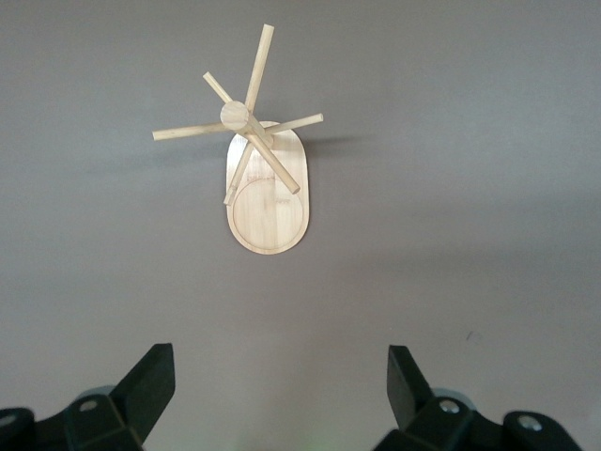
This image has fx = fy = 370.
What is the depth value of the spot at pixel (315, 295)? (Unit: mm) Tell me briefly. Roughly 645 millimetres from the viewpoint.
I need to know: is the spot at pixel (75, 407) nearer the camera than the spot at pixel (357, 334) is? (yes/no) yes
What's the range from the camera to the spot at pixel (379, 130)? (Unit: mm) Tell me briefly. 601 millimetres or so.
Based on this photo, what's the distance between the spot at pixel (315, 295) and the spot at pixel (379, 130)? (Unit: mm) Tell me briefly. My estimate is 303 millimetres.
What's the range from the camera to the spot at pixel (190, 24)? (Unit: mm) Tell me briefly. About 573 millimetres from the camera.
